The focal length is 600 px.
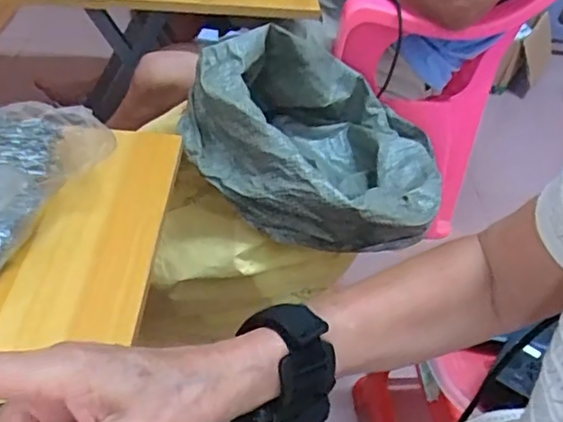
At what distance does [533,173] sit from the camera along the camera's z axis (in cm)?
193.6

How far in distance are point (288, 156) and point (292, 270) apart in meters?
0.161

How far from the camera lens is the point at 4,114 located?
1.678 feet

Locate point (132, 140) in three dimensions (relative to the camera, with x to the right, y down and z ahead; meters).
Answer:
(-0.143, -0.067, 0.577)

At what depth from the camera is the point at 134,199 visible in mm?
535

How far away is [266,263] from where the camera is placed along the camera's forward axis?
0.696 meters

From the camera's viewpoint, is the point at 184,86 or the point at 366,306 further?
the point at 184,86

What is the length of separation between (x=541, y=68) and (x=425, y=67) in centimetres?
99.2

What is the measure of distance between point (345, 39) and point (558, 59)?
1.240 metres

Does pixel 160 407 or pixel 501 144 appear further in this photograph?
pixel 501 144

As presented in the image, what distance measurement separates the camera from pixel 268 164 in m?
0.642

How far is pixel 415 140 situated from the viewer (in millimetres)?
837

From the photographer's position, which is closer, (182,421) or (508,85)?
(182,421)

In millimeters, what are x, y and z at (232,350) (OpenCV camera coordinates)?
(-24, 69, 296)

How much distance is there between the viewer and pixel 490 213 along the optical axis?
1.949 m

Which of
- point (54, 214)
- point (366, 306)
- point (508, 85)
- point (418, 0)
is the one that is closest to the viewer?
point (366, 306)

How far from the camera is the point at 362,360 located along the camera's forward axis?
339mm

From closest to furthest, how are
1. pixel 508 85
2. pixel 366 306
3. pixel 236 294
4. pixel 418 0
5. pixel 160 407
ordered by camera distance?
1. pixel 160 407
2. pixel 366 306
3. pixel 236 294
4. pixel 418 0
5. pixel 508 85

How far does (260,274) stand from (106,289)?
0.274 m

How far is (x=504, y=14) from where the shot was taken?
875 millimetres

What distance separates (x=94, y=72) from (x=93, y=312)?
3.867 feet

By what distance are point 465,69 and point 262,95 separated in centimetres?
42.8

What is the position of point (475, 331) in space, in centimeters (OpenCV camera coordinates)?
(12.4, 7.7, 38.1)
